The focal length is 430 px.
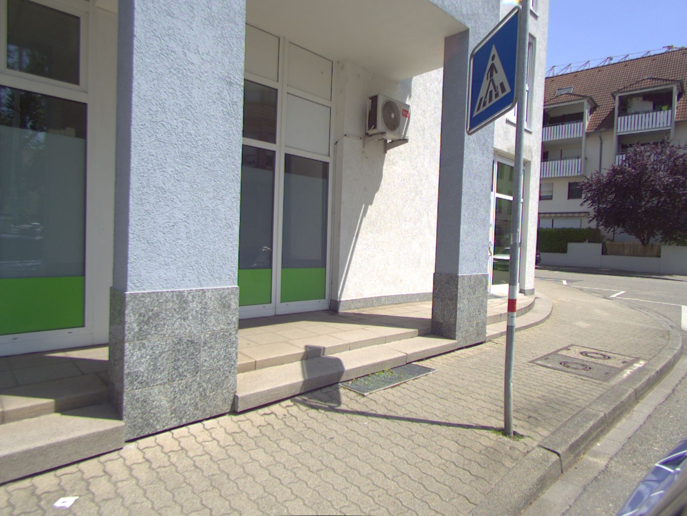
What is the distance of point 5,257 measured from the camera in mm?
3450

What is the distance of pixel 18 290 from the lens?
3502 mm

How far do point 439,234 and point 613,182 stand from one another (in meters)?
25.8

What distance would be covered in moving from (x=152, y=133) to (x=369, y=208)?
14.6ft

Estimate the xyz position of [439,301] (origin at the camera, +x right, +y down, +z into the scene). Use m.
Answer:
(1.26, 0.55, 5.68)

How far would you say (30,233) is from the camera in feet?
11.7

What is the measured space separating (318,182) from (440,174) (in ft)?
5.80

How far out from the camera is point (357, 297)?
21.9 feet

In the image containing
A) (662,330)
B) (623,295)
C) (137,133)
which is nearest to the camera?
(137,133)

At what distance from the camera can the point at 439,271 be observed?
5669 millimetres

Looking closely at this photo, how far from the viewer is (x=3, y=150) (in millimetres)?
3397

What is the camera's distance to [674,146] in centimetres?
2798

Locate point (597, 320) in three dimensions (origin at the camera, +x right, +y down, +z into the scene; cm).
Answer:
(471, 112, 815)

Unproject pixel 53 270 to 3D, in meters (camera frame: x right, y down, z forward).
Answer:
(-2.57, 0.11, 3.68)

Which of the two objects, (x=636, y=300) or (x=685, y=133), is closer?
(x=636, y=300)

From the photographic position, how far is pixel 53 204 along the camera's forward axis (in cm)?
368

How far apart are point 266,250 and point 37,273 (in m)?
2.65

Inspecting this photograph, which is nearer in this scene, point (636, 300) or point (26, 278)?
point (26, 278)

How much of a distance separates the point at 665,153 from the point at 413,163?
24.8 metres

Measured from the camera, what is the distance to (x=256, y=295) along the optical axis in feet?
18.4

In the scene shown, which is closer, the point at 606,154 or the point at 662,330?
the point at 662,330

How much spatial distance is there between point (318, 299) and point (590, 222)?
3149 cm

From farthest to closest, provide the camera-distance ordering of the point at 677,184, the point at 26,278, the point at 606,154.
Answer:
1. the point at 606,154
2. the point at 677,184
3. the point at 26,278
